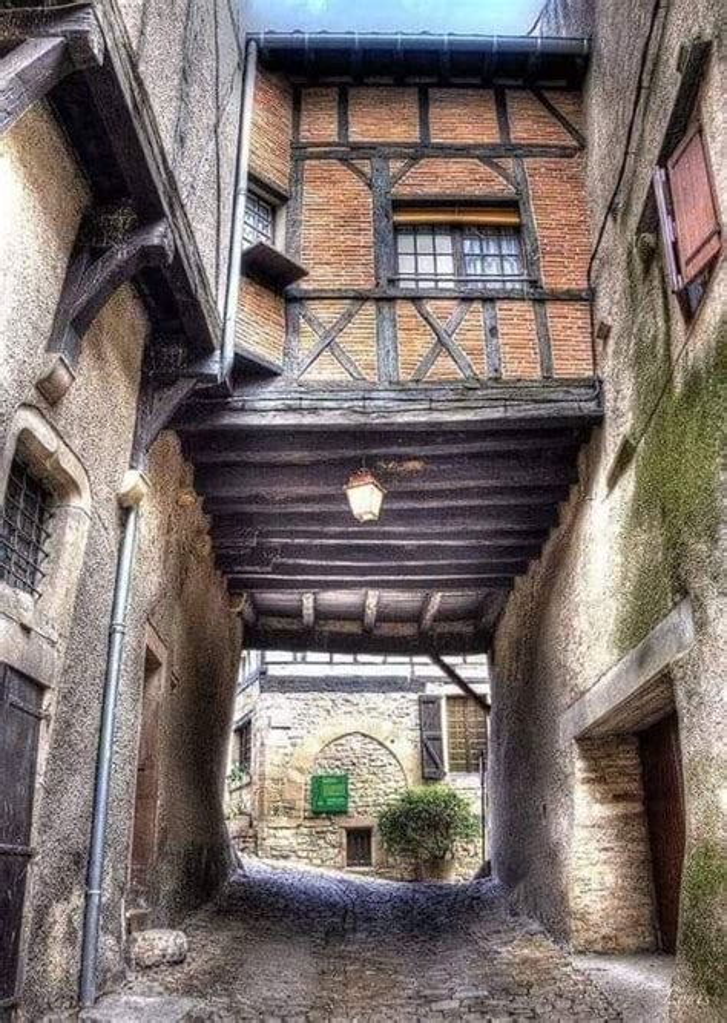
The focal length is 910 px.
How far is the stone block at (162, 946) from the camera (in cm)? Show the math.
Endpoints: (128, 951), (188, 944)
Real size ~ 36.6 cm
Size in the image = sqrt((188 - 128)**2 + (951 - 944)**2) = 60 px
Depth = focal length * real size / size in the image = 910 * 36.6 / 60 = 555.1 cm
